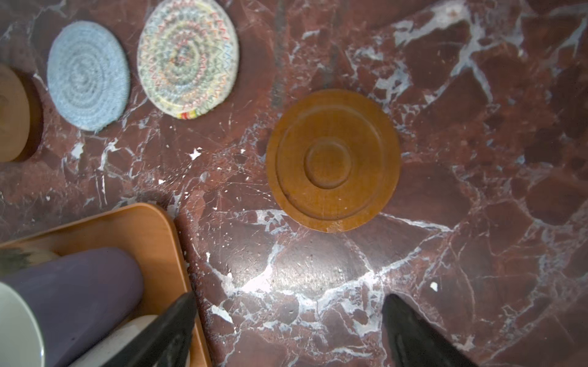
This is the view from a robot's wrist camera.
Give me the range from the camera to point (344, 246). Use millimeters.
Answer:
185 mm
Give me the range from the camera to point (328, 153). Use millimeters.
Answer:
176 mm
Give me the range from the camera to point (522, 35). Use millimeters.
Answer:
145 mm
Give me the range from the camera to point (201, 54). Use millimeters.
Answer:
191 mm
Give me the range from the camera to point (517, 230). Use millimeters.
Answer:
155 mm
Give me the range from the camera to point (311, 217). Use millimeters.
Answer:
180 mm
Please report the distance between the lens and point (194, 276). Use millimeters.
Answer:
222 mm
